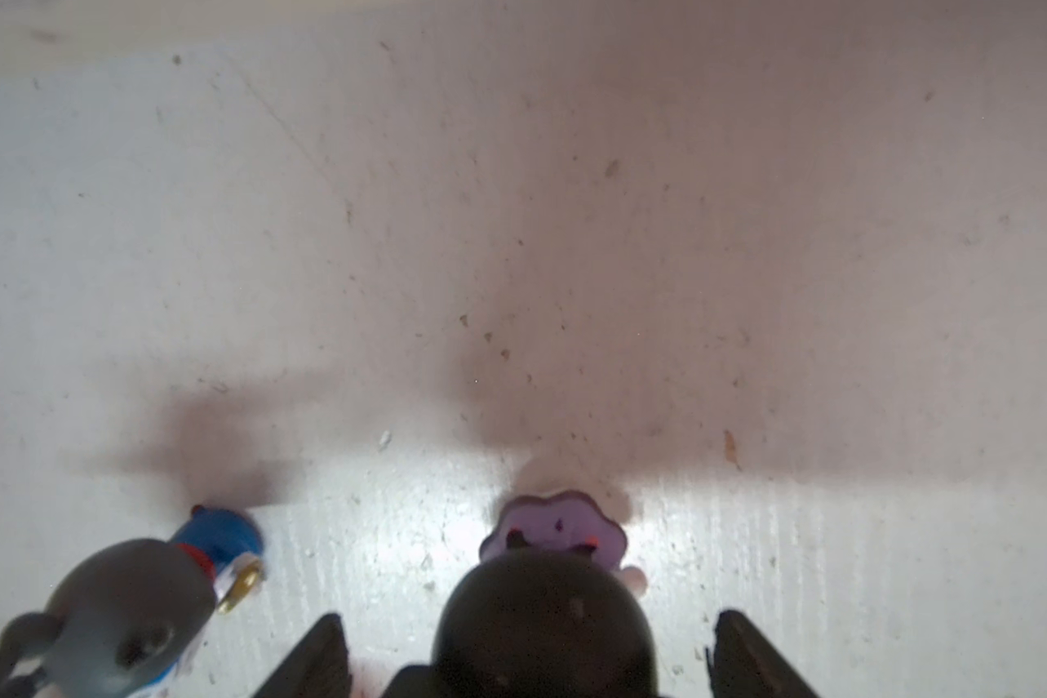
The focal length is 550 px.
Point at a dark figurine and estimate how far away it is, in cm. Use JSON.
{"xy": [130, 606], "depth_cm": 10.6}
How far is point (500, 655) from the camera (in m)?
0.083
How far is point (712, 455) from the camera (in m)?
0.124
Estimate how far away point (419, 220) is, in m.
0.119
